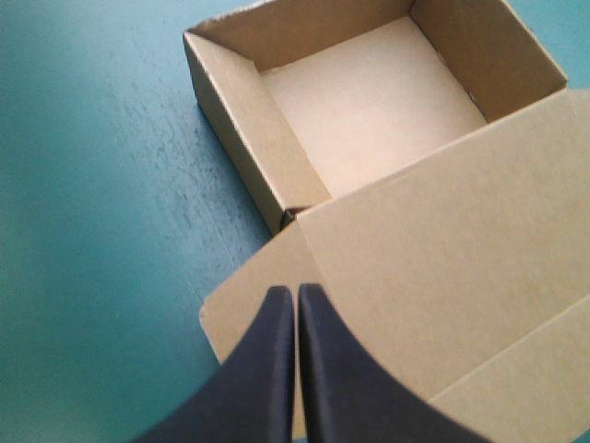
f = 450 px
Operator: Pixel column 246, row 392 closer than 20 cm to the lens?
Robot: Yep.
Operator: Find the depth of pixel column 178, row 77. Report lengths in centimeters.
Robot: 49.1 cm.
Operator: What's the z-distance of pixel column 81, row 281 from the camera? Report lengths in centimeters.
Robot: 40.7 cm.
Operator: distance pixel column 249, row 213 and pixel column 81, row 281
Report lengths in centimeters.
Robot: 16.0 cm.
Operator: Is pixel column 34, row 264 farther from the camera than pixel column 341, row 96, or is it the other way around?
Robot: Pixel column 341, row 96.
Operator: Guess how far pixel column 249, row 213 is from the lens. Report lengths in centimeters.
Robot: 44.1 cm.
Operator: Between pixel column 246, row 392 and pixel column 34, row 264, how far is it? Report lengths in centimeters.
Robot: 40.5 cm.
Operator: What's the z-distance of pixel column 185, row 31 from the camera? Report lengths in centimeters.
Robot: 37.7 cm.
